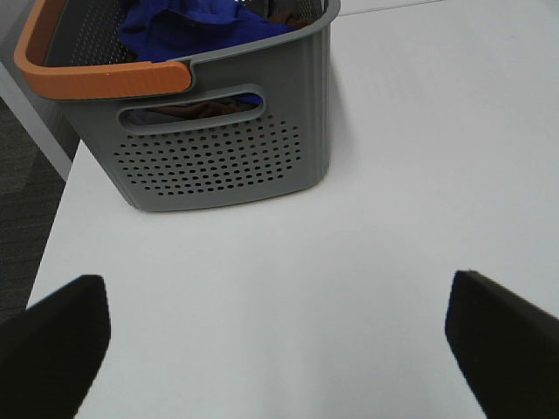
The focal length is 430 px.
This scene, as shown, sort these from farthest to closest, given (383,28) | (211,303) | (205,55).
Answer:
1. (383,28)
2. (211,303)
3. (205,55)

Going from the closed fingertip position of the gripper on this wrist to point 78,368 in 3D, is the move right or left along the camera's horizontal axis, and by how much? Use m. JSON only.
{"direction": "left", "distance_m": 0.047}

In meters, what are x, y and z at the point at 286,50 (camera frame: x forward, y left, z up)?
(0.318, -0.007, 0.103)

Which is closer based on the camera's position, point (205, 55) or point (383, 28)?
point (205, 55)

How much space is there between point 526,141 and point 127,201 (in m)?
0.44

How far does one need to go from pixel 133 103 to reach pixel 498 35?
0.52m

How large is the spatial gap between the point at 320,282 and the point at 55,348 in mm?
318

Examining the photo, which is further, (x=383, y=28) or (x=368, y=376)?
(x=383, y=28)

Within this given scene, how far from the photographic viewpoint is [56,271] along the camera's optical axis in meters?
0.44

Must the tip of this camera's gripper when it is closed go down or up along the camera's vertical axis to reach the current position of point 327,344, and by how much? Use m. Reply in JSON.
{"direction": "down", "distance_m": 0.096}

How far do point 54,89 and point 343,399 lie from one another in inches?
12.53

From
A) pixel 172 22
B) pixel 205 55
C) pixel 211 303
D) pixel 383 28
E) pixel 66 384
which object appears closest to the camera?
pixel 66 384

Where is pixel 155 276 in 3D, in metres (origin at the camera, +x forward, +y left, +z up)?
(0.420, 0.119, -0.083)

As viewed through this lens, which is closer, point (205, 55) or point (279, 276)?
point (205, 55)

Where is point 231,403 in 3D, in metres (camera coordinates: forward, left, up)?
(0.338, 0.036, -0.166)

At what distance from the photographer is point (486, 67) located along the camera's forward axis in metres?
0.56

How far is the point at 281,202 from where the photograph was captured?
460 mm

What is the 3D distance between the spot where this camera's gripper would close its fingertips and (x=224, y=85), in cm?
24.4

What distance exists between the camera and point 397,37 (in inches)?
24.87

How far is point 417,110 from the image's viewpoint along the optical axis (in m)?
0.53

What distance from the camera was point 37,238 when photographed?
1.32 m

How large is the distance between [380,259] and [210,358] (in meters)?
0.17

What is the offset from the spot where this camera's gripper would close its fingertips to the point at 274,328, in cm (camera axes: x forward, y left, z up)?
(25.2, 0.3, -8.7)

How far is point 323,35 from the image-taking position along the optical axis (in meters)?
0.33

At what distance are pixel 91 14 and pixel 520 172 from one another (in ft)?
1.62

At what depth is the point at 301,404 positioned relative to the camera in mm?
331

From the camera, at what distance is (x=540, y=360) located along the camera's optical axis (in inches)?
3.31
